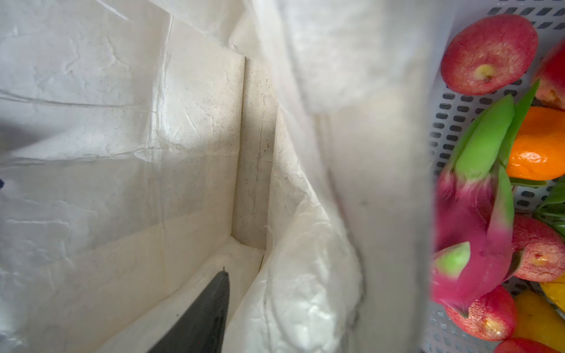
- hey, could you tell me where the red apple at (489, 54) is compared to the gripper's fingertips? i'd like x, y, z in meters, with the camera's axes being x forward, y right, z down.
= (0.056, 0.157, -0.133)
